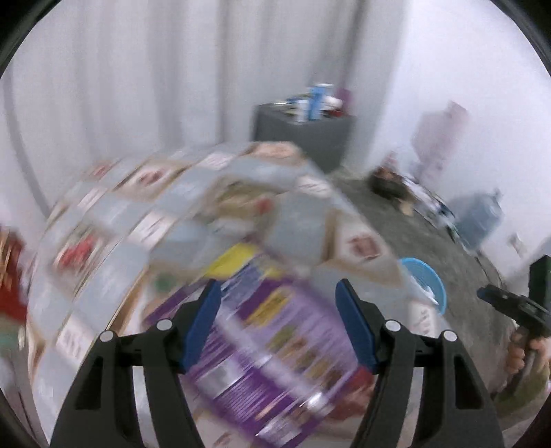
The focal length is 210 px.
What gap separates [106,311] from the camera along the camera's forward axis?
195 millimetres

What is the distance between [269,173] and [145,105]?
90.0 cm

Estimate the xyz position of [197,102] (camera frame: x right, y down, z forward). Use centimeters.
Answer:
(-38.3, -64.1, 85.0)

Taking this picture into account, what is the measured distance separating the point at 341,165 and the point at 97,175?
1.445 m

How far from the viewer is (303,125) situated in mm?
875

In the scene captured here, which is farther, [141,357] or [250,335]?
[250,335]

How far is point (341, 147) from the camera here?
125.5cm

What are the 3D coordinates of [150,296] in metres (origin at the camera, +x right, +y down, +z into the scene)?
(-0.156, 0.081, 0.224)

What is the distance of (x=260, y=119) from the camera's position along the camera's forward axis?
3.316 feet

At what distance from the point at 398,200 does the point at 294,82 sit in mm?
1009

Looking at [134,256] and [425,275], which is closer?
[134,256]

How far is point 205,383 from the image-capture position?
0.169 meters

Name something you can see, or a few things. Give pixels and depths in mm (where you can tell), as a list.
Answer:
- large water jug (479, 217)
- table (114, 214): 306 mm
- basket (417, 263): 659 mm
- large purple printed packet (276, 348): 205 mm
- dark grey cabinet (303, 134): 919 mm

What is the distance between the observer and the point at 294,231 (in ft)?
1.057

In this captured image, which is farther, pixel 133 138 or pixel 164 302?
pixel 133 138

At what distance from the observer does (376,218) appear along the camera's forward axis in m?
1.098

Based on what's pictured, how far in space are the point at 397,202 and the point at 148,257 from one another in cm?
139.9

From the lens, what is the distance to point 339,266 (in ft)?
0.938
